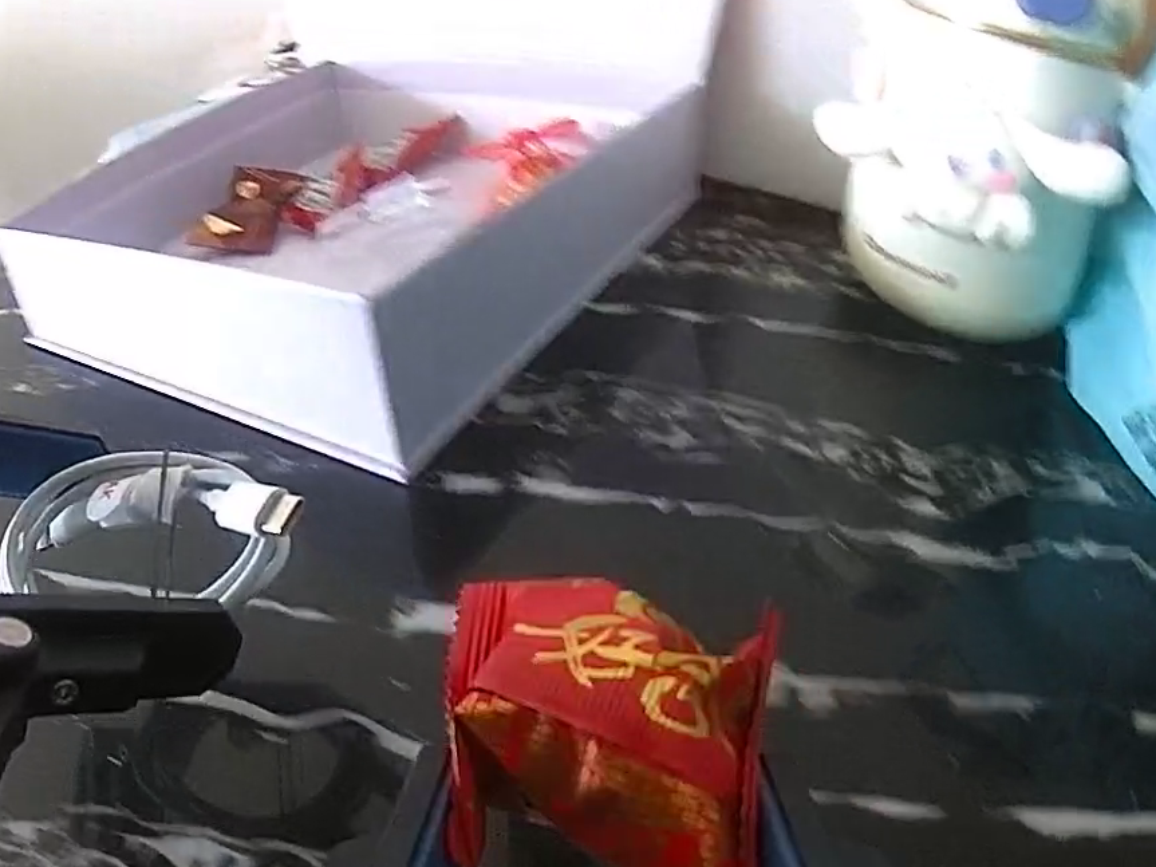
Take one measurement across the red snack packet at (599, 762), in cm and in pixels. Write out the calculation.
Physical span ≈ 4.0 cm
Edges: (450, 757), (760, 769)
Span in pixels = √((760 − 450)² + (769 − 757)²) = 310 px
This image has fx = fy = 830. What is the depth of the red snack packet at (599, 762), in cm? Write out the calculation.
Depth = focal length × physical span ÷ span in pixels = 830 × 4.0 ÷ 310 = 10.7 cm
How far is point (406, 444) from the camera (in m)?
0.23
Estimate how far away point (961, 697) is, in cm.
18.2
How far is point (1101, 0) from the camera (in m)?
0.17
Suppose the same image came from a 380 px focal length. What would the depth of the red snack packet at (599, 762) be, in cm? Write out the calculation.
Depth = focal length × physical span ÷ span in pixels = 380 × 4.0 ÷ 310 = 4.9 cm
